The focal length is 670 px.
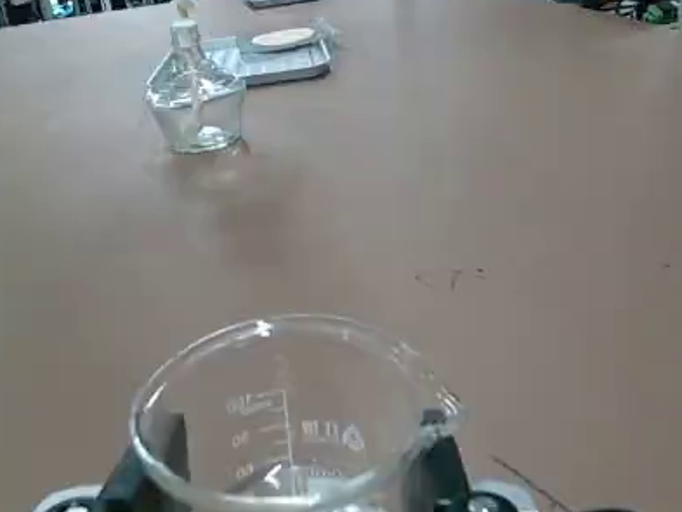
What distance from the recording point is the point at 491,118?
51.1 centimetres

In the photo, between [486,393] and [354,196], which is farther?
[354,196]

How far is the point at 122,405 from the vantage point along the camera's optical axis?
0.840ft

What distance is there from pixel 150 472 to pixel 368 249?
230 mm

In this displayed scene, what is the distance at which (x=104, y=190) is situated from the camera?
1.536 feet

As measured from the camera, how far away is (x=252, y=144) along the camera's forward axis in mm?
520

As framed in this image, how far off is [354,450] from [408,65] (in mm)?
592

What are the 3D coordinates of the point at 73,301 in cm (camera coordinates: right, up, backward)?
(-13.1, -2.2, -33.1)

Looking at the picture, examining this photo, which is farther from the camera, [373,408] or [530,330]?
[530,330]

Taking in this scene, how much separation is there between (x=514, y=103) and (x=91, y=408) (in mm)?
412

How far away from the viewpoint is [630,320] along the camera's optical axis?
0.269 meters

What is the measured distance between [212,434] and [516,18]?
85.0 cm

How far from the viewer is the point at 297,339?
0.187 meters

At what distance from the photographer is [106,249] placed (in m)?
0.379

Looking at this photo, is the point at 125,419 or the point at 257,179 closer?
the point at 125,419

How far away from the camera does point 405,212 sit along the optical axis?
0.381 meters

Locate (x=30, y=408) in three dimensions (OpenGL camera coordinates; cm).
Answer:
(-11.8, -5.8, -26.0)
